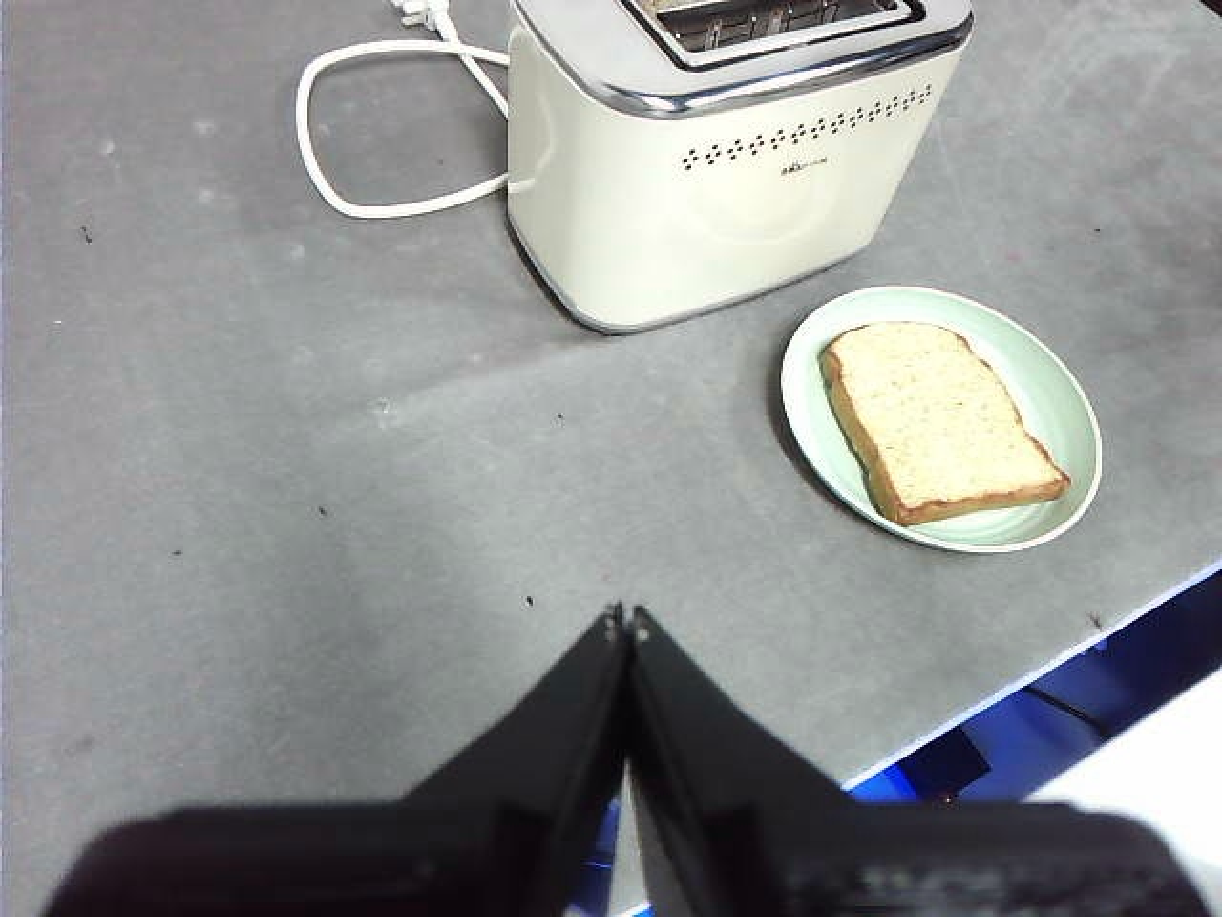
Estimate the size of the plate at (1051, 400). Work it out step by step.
Real size: about 20.1 cm
Edge pixels: (793, 338), (1089, 502)
Size in pixels = sqrt((1089 - 793)^2 + (502 - 338)^2) = 338 px
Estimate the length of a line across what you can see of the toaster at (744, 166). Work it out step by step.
Real size: about 25.0 cm
Edge pixels: (508, 166), (907, 166)
Size in pixels = 907 - 508 = 399 px
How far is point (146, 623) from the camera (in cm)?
43.2
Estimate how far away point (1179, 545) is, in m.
0.532
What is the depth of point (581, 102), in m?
0.427
